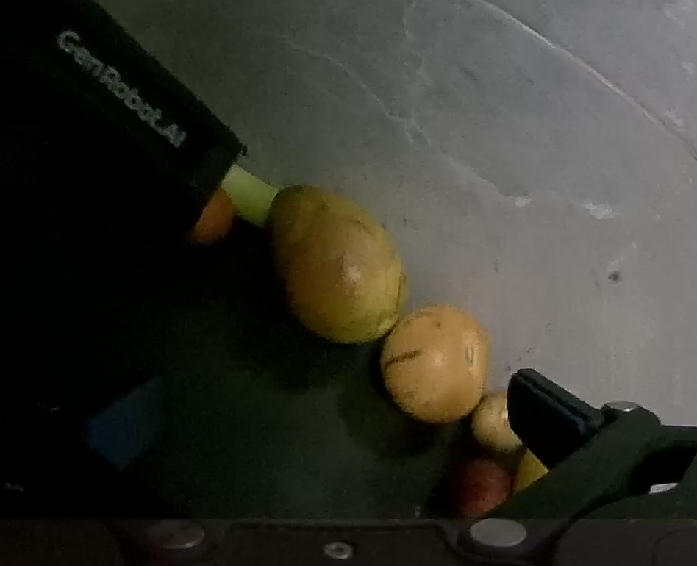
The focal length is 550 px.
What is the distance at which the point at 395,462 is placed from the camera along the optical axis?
0.663ft

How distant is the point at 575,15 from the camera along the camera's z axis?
0.15 meters

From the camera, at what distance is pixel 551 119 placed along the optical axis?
0.17 meters

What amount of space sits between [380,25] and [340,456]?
158 millimetres

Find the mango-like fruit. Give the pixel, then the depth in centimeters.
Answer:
(334, 262), 19.6 centimeters

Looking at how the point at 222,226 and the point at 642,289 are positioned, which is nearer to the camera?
the point at 642,289

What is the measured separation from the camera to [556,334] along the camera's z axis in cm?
21.4

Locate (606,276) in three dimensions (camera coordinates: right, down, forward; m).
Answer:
(0.097, -0.001, 0.191)

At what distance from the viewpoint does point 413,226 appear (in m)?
0.22

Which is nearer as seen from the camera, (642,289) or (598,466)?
(598,466)

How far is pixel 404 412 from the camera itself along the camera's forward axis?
21.9 centimetres

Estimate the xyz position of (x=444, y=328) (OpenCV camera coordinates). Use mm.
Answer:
(36, 17, 205)

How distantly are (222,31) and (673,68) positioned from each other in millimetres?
180

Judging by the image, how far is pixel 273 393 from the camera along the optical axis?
0.20 meters

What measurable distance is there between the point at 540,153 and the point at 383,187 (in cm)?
6.6

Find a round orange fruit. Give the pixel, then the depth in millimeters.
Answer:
(434, 362), 197 millimeters

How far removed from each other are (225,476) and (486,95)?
6.21 inches

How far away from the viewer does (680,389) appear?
0.20m
